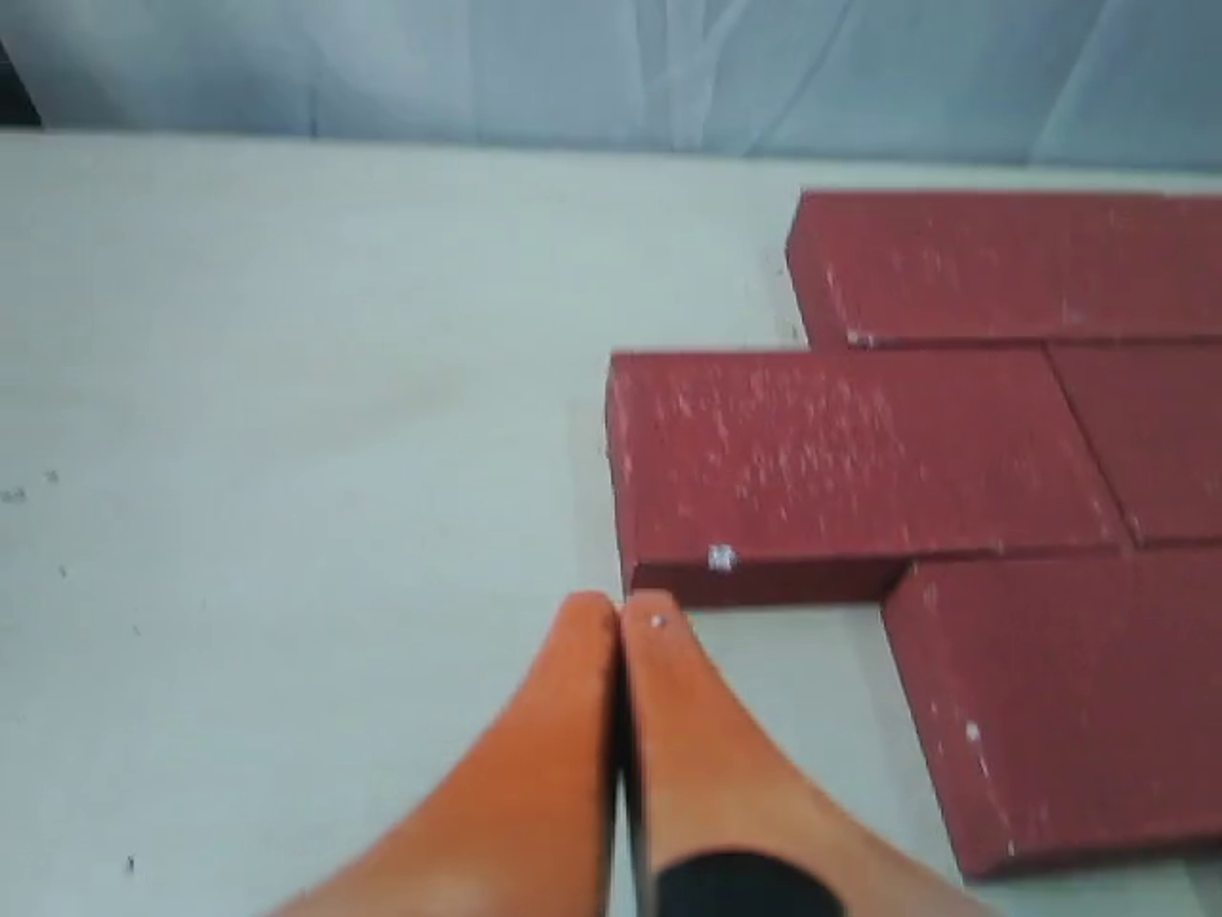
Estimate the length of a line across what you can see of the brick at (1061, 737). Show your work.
True size ≈ 12.7 cm
Edge pixels: (1051, 558), (1069, 861)
Size in the image = √((1069 − 1051)² + (861 − 558)²) = 304 px
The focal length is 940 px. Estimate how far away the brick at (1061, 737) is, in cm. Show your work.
Depth = focal length × true size ÷ size in the image = 940 × 12.7 ÷ 304 = 39.3 cm
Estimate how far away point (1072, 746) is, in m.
0.38
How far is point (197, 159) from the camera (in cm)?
60.9
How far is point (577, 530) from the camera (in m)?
0.48
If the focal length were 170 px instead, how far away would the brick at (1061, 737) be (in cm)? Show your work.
Depth = focal length × true size ÷ size in the image = 170 × 12.7 ÷ 304 = 7.1 cm
